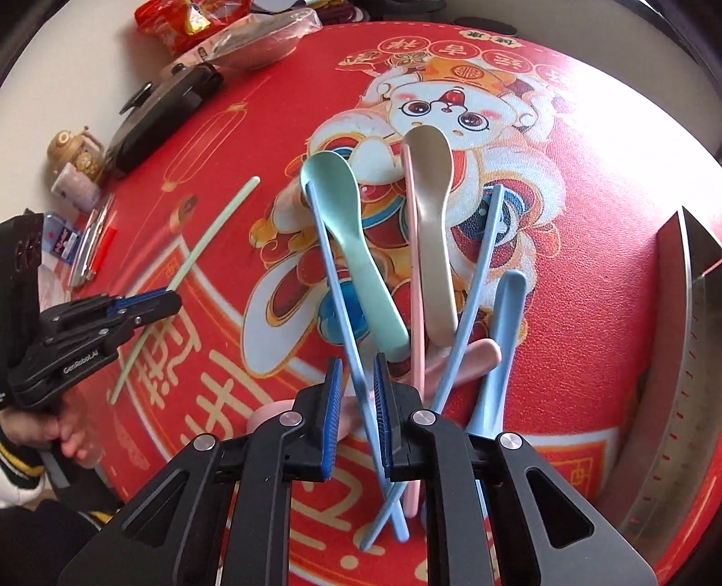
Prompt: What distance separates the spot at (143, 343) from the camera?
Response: 19.3 centimeters.

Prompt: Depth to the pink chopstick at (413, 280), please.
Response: 14.1 centimeters.

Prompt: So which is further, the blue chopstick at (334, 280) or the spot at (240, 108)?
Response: The spot at (240, 108).

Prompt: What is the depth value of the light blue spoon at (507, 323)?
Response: 12.7 centimeters.

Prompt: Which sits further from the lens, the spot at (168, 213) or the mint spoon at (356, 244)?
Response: The spot at (168, 213).

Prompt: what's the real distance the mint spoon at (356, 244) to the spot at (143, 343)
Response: 20.6 centimeters.

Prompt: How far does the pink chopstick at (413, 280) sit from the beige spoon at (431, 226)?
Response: 3.2 centimeters.

